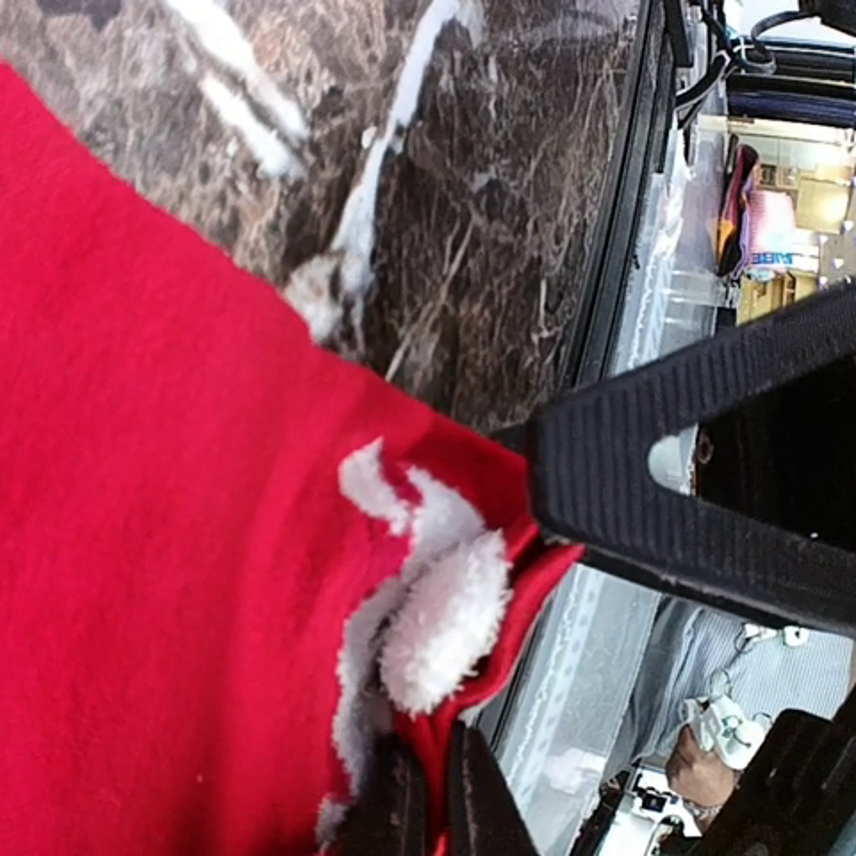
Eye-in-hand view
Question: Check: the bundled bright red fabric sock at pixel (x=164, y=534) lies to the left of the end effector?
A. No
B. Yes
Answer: B

